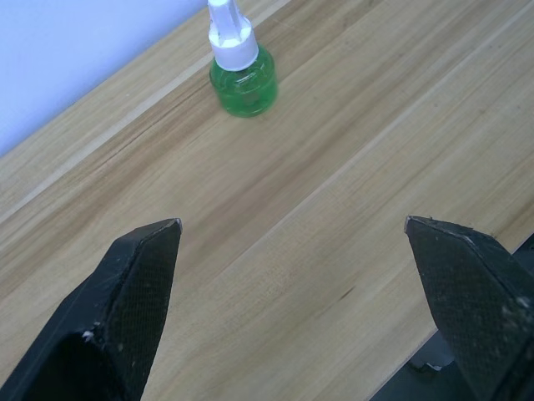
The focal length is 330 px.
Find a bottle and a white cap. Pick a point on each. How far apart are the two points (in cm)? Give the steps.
Bottle: pixel (242, 71), depth ≈ 19.9 cm
White cap: pixel (234, 45), depth ≈ 18.1 cm
Offset across the image ≈ 0.8 cm
Depth offset = 19.9 − 18.1 = 1.8 cm
Distance = √(offset across the image² + depth offset²) = √(0.8² + 1.8²) = 2.0 cm
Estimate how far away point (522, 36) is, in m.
0.23
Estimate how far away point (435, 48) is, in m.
0.24
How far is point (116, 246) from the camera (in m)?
0.07
